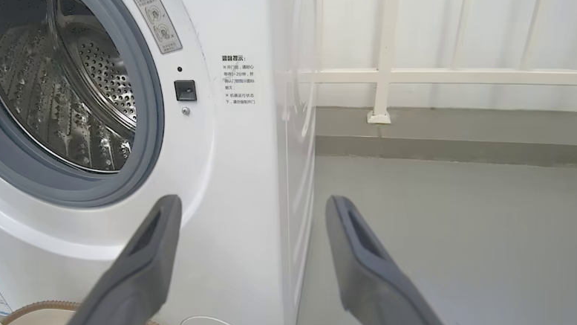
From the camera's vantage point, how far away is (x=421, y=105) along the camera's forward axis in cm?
126.0

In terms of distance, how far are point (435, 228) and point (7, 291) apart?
0.850 meters

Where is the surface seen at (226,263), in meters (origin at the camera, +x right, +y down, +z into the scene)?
(-0.076, 0.122, 0.439)

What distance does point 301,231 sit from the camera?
0.621 metres

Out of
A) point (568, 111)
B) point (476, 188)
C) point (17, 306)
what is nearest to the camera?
point (17, 306)

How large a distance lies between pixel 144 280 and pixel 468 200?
99.0 centimetres

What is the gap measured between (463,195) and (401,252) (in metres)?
0.282

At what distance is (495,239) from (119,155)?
2.514 feet

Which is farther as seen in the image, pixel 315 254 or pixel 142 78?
pixel 315 254

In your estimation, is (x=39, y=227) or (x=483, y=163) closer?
(x=39, y=227)

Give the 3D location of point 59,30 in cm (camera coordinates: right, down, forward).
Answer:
(-45.6, -26.3, 65.8)

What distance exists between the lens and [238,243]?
42.0cm

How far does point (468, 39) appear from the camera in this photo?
1.072 metres

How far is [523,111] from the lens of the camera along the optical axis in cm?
123.3

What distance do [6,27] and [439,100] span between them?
1.187 m

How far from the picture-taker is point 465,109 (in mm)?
1253

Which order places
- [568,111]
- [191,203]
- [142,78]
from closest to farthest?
[142,78]
[191,203]
[568,111]

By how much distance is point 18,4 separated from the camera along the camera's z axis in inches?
22.16

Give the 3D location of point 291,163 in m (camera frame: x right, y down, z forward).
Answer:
(0.002, 0.001, 0.450)

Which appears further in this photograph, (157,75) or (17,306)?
(17,306)

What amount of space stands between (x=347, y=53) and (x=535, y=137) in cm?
57.0

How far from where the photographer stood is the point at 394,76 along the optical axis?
3.661 feet

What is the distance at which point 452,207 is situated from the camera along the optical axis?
92.3cm
